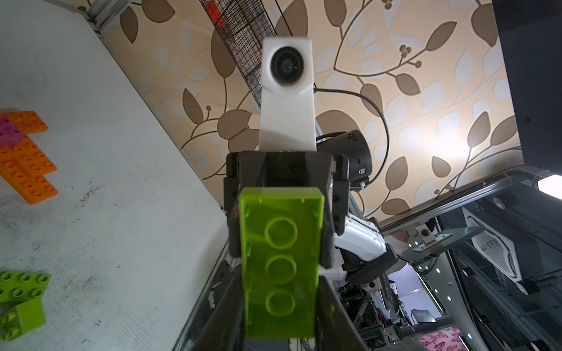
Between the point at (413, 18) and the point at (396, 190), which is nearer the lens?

the point at (413, 18)

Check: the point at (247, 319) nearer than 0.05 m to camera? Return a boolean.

false

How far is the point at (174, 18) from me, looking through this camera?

~0.583 m

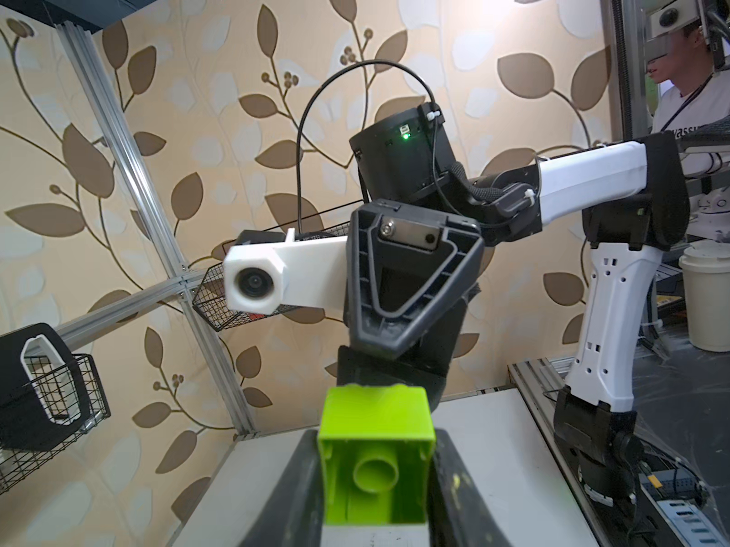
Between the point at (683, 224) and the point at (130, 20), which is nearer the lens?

the point at (683, 224)

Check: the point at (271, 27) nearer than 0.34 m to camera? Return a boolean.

false

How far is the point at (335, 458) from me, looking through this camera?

~0.088 m

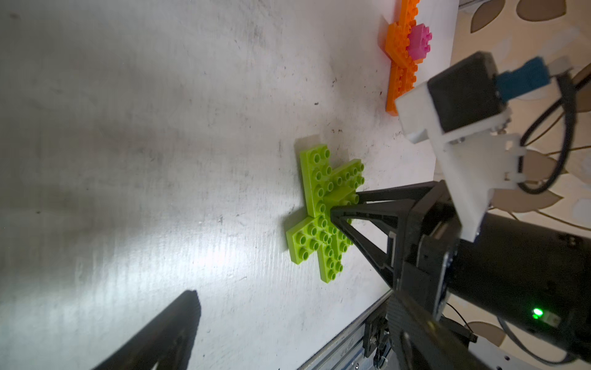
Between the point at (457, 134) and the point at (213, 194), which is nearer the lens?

the point at (457, 134)

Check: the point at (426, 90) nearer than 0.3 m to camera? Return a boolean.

true

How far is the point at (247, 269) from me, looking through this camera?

~0.178 m

